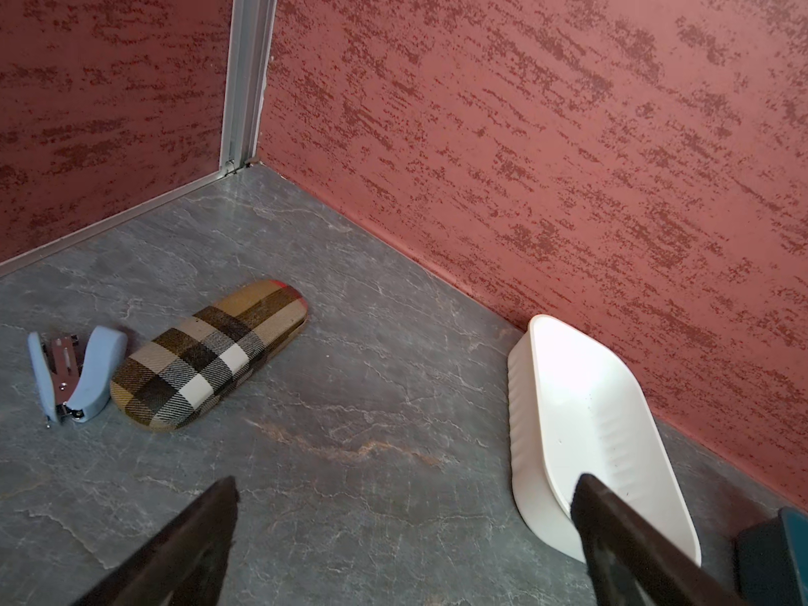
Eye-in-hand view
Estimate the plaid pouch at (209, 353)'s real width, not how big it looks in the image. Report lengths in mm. That'd be about 65 mm.
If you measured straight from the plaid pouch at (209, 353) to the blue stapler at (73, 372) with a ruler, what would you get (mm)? Roughly 77 mm in a straight line.
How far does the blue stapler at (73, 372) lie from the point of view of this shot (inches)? Approximately 8.7 in.
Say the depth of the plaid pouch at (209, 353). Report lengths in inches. Close to 9.8 in.
